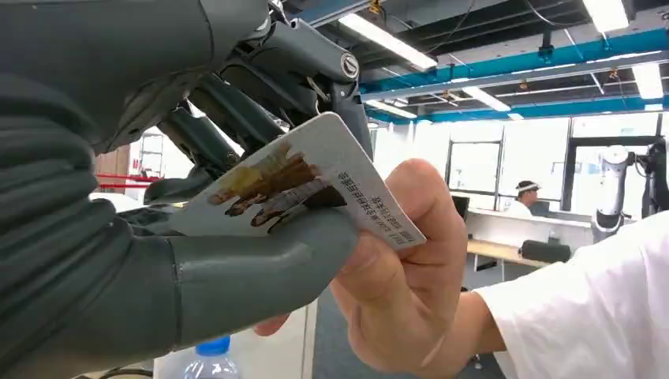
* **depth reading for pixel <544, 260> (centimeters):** 189
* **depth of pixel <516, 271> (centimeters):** 205
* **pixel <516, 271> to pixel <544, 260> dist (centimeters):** 21
